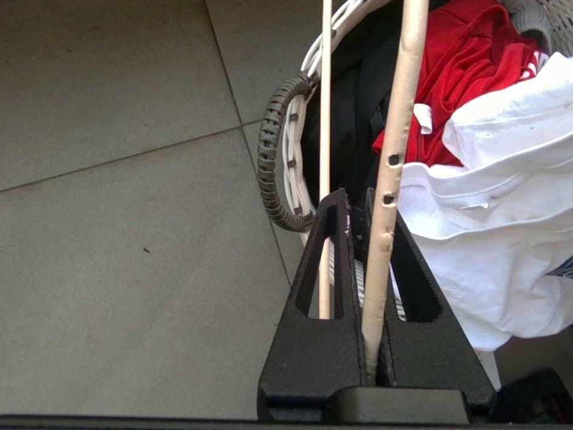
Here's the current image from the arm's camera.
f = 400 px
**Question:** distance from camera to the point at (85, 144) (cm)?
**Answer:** Approximately 62.1cm.

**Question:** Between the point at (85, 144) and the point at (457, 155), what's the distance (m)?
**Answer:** Approximately 0.545m.

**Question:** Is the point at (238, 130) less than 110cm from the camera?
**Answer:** Yes.

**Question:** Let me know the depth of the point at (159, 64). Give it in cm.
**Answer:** Approximately 61.9cm.

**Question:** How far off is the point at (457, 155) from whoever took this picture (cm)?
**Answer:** Approximately 29.1cm.

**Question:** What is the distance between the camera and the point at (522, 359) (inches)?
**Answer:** Approximately 19.4in.

